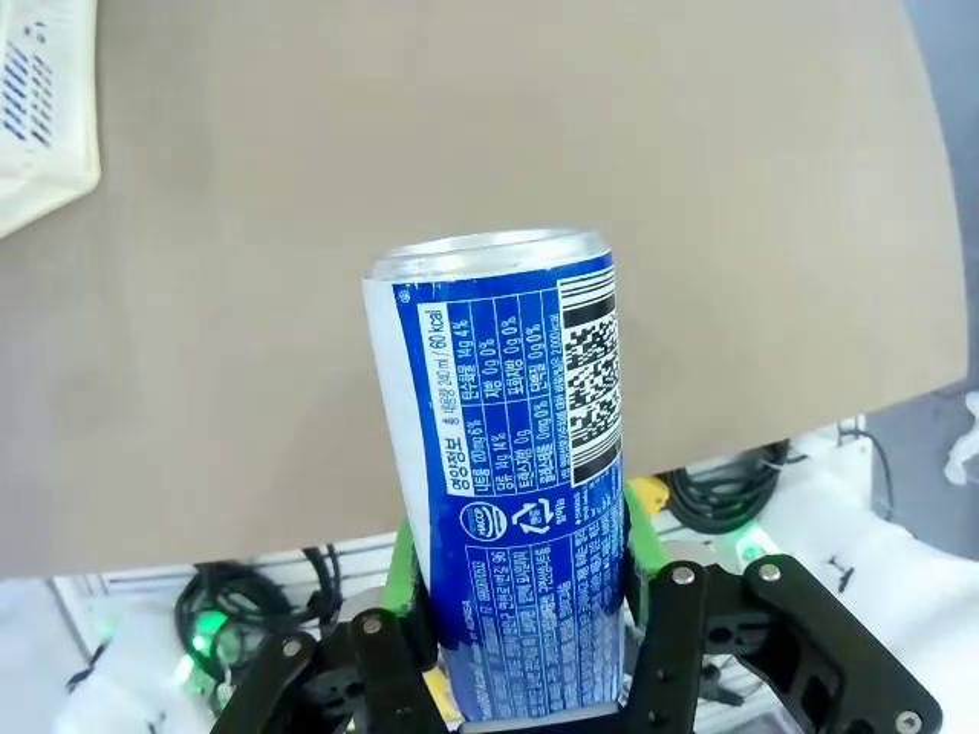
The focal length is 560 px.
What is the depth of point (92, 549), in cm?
42.7
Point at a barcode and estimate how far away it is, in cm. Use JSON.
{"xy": [589, 324], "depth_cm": 10.3}
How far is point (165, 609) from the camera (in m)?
0.544
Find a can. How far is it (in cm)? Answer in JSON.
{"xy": [494, 328], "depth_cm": 9.7}
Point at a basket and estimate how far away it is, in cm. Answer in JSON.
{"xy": [49, 141], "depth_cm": 30.0}
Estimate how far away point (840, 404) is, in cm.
45.0
